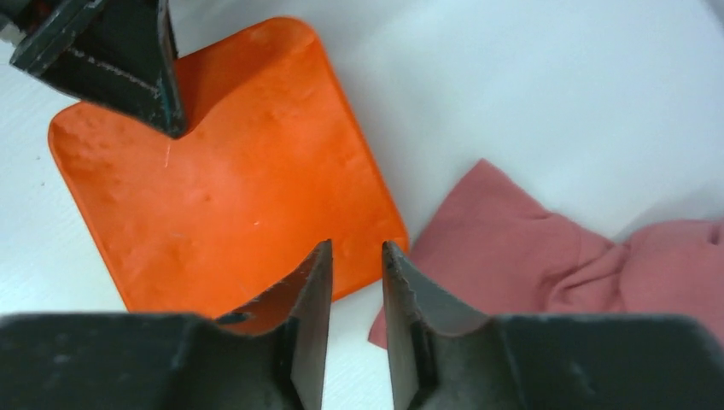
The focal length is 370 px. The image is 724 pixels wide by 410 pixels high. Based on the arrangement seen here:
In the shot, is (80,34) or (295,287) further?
(80,34)

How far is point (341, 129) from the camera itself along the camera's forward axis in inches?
9.52

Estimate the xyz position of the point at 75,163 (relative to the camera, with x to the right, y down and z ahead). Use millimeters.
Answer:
(-179, -27, 230)

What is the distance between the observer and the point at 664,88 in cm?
33.0

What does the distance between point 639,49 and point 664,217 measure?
15.3 centimetres

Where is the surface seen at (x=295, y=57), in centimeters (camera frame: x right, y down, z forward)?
(-4.2, -9.7, 24.0)

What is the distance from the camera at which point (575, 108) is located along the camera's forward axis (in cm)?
32.3

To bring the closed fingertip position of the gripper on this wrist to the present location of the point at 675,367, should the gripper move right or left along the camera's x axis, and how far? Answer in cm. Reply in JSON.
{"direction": "right", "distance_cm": 2.8}

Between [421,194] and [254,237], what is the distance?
5.68 inches

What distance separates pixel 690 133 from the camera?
33.4 centimetres

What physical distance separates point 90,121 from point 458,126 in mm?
267

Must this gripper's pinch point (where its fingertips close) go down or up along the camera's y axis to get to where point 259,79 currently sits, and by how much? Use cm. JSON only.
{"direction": "up", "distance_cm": 10.0}

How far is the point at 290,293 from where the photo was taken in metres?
0.090

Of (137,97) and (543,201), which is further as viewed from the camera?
(543,201)

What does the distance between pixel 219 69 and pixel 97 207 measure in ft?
0.384

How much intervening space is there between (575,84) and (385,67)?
0.554ft

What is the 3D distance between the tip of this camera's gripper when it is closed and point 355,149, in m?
0.107

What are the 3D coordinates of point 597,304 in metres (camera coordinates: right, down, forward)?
(0.190, 0.079, 0.294)

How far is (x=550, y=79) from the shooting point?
0.320 meters

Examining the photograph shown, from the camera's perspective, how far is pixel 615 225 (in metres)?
0.331

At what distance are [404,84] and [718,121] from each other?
29.3 cm

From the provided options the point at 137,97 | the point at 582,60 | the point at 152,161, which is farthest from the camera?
the point at 582,60

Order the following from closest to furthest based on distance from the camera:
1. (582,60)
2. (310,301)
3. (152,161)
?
(310,301), (152,161), (582,60)

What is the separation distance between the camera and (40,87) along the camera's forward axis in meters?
0.286

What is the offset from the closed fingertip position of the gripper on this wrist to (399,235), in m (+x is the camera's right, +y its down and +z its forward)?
(0.027, 0.002, 0.094)

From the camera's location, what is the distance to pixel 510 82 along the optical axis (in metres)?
0.317

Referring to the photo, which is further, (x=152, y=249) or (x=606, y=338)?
(x=152, y=249)
